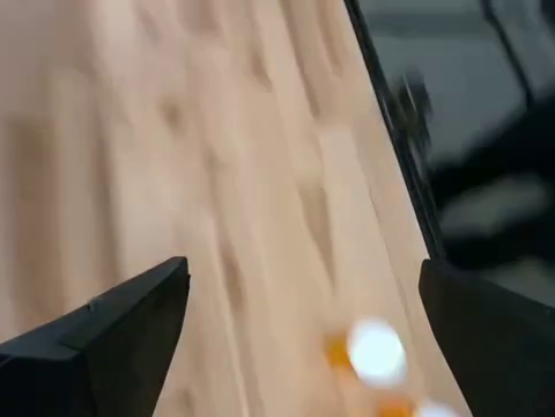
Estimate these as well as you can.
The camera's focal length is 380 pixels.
**Question:** Estimate, in the real 3D scene, the distance from the white cap at pixel (376, 350) to the spot at pixel (394, 95). Tell me briefly.
**Answer:** 327 mm

**Question:** How far away does the spot at pixel (189, 174) sit from the point where this was shot? Tell me briefly.
**Answer:** Roughly 379 mm.

**Question:** What is the distance between the spot at pixel (88, 74) and the spot at pixel (148, 312), measured point to point? Tell me briefly.
**Answer:** roughly 384 mm

**Question:** Which is closest to the camera between the white cap at pixel (376, 350) and the spot at pixel (148, 312)? Tell me briefly.
**Answer:** The spot at pixel (148, 312), I think.

**Question:** Next, the distance between the spot at pixel (328, 319) and the spot at pixel (171, 383). Tell me briefly.
**Answer:** Around 157 mm.

**Question:** For this image, determine the depth of the spot at pixel (88, 74). Answer in a sentence.
**Answer:** I'd say 384 mm.

**Question:** The spot at pixel (394, 95) and the spot at pixel (328, 319): which of them is farther from the lens? Answer in a sentence.
**Answer:** That's the spot at pixel (394, 95).

